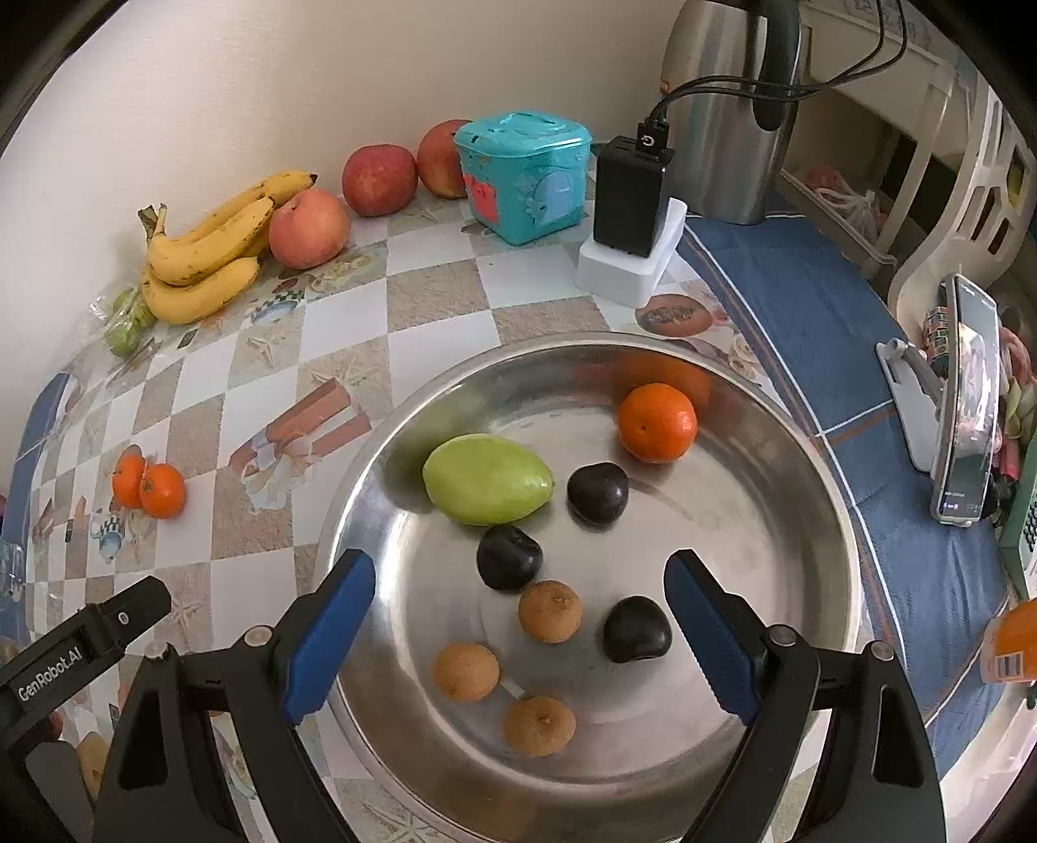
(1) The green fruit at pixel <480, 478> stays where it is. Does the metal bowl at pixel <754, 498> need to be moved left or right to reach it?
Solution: left
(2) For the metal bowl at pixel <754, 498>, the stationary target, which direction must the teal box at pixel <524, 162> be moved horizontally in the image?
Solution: right
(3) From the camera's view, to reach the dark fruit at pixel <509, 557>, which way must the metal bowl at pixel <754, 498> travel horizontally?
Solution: left
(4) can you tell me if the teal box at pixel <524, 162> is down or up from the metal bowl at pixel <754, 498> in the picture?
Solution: up
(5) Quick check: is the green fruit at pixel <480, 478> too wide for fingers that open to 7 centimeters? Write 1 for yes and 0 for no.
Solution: 0
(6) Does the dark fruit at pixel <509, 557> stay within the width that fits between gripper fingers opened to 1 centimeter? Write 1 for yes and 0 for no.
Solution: 0
